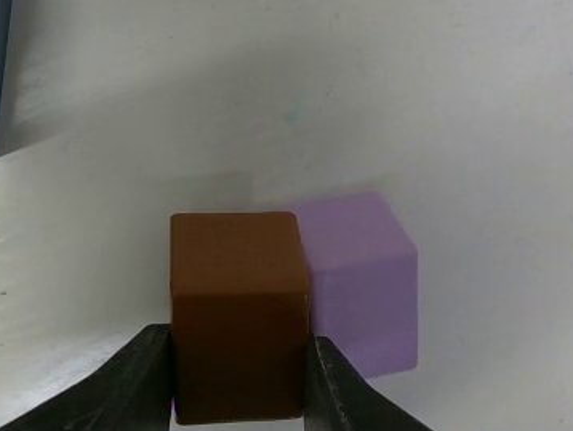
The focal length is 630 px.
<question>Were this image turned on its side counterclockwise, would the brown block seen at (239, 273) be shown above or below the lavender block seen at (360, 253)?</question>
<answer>Below</answer>
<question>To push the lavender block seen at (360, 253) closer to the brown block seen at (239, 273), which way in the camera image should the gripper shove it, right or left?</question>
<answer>Left</answer>
